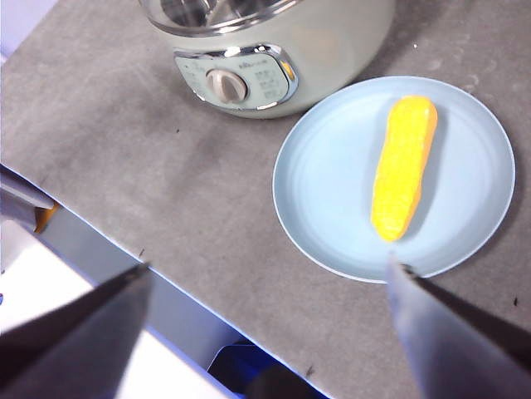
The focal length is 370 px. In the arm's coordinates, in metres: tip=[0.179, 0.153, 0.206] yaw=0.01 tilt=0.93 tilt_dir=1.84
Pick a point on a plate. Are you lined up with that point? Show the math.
Plate: at (323, 184)
Spot straight below the gripper: (348, 349)
Error right in the picture ≈ -0.009 m
Error up in the picture ≈ 0.148 m
Picture right, in the arm's axes = (cos(yaw), sin(yaw)) = (cos(0.01), sin(0.01)) = (1.000, 0.010)
Picture up, in the arm's axes = (-sin(yaw), cos(yaw)) = (-0.010, 1.000)
Move = error right · picture right + error up · picture up = -0.009 · (1.000, 0.010) + 0.148 · (-0.010, 1.000) = (-0.010, 0.148) m
New position = tip + move = (0.179, 0.153) + (-0.010, 0.148) = (0.169, 0.301) m
Distance to move = √((-0.010)² + 0.148²) = 0.148 m
Lined up (within 0.02 m)? 0.148 ≥ 0.02, so no
